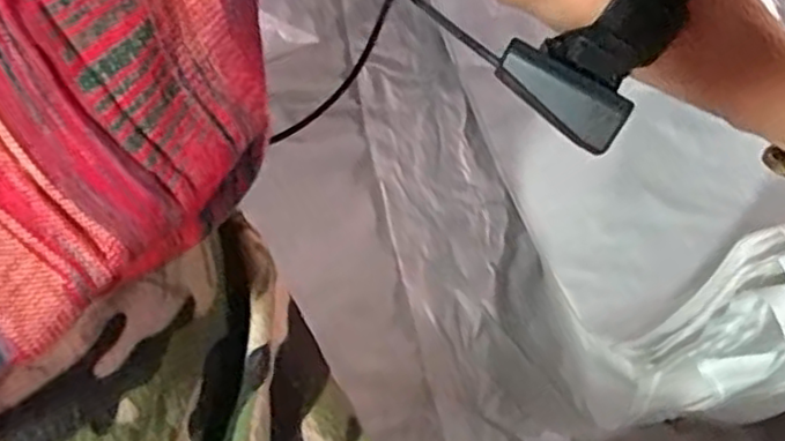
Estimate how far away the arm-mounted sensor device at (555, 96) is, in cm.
37.0
